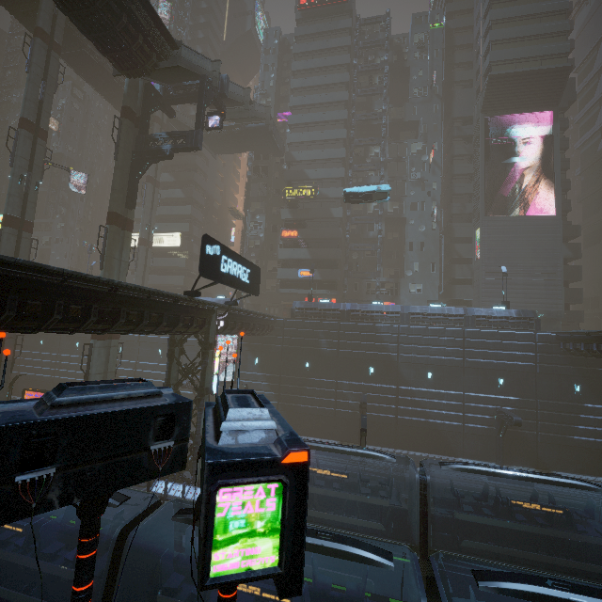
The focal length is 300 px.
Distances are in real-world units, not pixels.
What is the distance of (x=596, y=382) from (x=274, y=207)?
43.5 metres

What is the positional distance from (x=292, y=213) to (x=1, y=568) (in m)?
41.4

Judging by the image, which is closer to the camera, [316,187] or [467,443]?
[467,443]

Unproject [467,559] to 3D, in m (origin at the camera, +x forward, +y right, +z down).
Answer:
(12.03, 6.67, 10.32)

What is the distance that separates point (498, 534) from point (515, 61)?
170 feet

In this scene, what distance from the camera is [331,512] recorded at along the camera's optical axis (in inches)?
617

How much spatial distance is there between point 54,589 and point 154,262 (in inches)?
1833

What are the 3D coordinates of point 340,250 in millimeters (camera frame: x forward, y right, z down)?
(42219, 5475, -7058)

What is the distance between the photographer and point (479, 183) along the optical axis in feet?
135

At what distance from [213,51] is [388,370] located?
214 feet

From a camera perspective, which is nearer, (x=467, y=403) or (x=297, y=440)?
(x=297, y=440)

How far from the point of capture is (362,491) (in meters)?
13.7

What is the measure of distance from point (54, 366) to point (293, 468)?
47.9 m

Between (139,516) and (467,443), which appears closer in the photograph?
(139,516)

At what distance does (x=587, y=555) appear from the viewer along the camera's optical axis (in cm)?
1290

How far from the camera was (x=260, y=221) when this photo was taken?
4706cm

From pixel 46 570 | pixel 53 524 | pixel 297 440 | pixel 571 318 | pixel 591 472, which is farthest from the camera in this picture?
pixel 571 318

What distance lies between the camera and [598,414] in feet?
84.9

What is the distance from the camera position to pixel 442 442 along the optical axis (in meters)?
28.4

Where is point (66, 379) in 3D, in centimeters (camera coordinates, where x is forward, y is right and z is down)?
(3806, -2968, 993)

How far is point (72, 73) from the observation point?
62406 millimetres

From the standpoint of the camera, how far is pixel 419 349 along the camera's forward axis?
29.5m

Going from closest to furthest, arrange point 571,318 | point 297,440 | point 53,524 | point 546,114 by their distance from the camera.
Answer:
1. point 297,440
2. point 53,524
3. point 571,318
4. point 546,114
